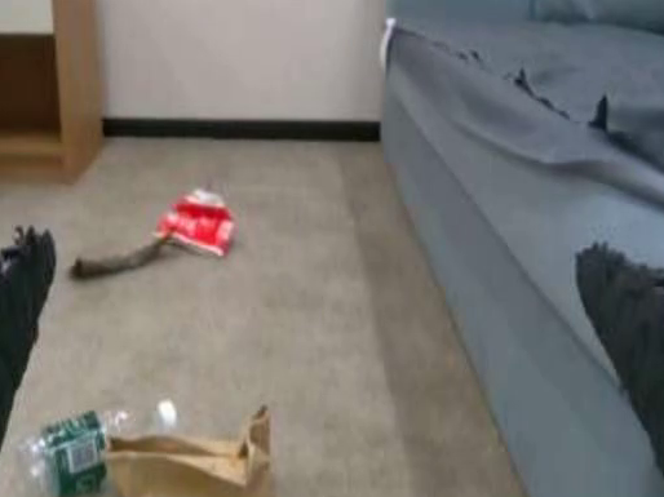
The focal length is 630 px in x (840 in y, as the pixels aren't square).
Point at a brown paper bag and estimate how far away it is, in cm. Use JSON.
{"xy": [167, 476], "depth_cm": 65.8}
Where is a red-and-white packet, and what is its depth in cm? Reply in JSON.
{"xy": [197, 225], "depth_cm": 124.4}
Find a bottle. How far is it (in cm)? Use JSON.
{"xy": [63, 457], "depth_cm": 66.6}
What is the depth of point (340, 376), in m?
0.893
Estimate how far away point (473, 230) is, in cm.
84.4
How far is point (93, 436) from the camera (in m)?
0.682
